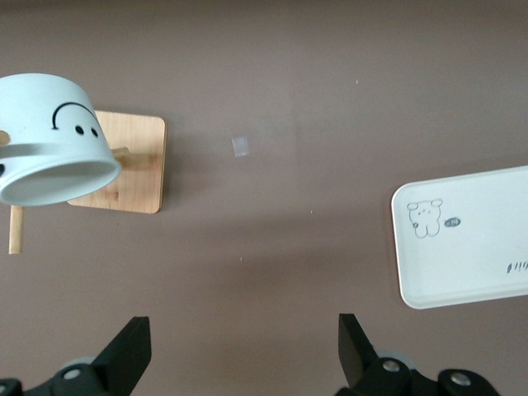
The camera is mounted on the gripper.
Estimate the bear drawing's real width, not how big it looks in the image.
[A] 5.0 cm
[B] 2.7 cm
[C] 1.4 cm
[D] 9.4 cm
A
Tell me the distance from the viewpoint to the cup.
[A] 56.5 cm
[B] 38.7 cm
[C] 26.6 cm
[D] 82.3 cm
C
